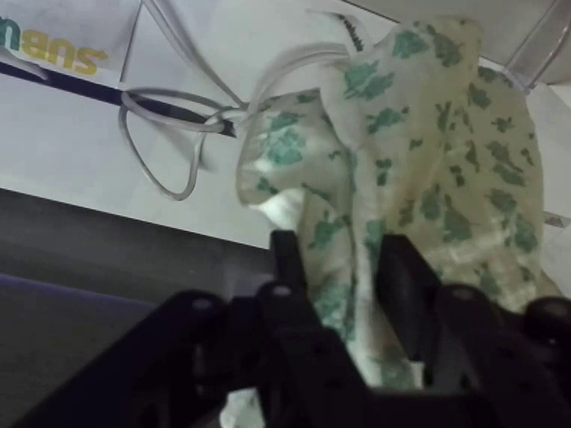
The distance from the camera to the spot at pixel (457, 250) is 7.6 in.
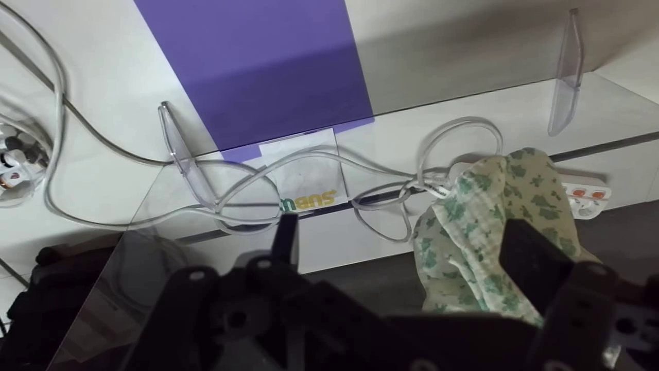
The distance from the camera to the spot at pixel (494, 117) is 25.0 in.
